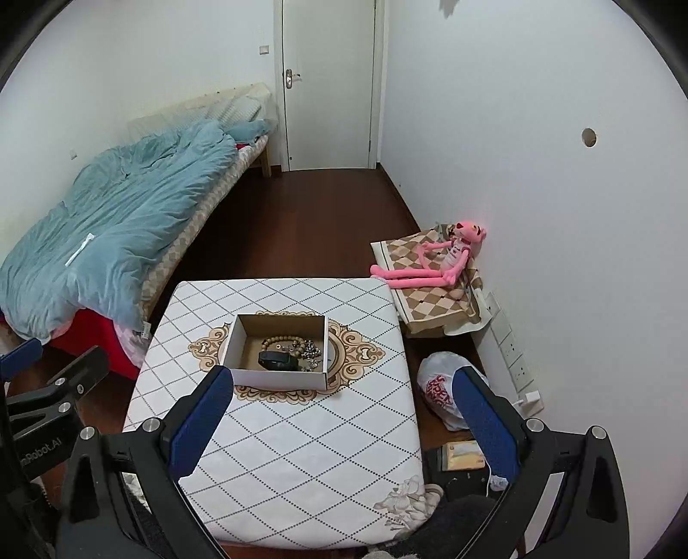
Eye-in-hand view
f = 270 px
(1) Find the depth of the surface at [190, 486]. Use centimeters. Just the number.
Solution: 30
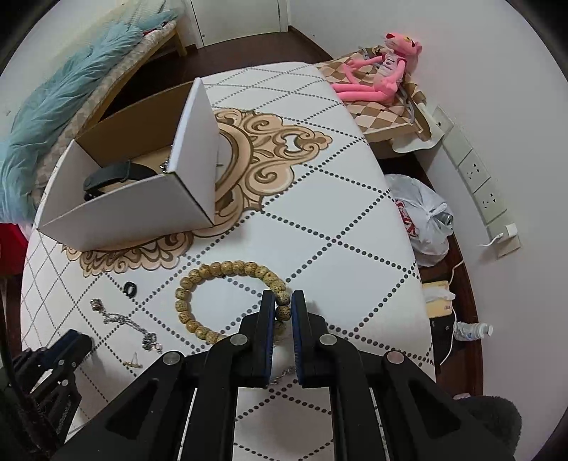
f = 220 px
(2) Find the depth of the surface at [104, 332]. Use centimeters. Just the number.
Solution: 14
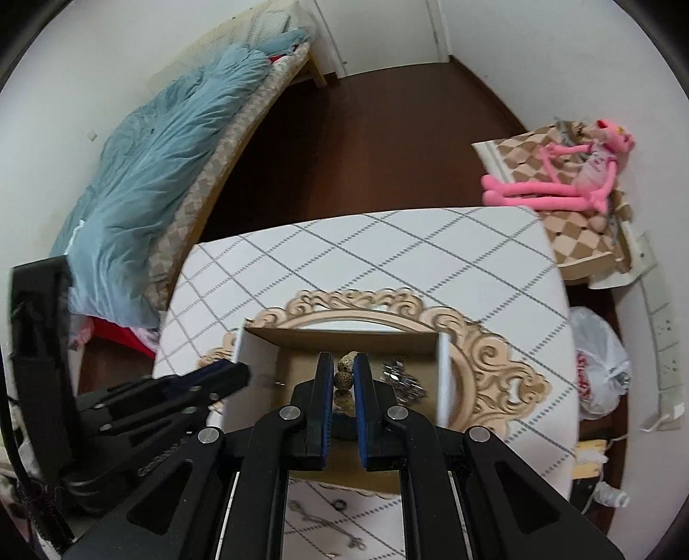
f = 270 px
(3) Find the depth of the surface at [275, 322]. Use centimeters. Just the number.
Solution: 31
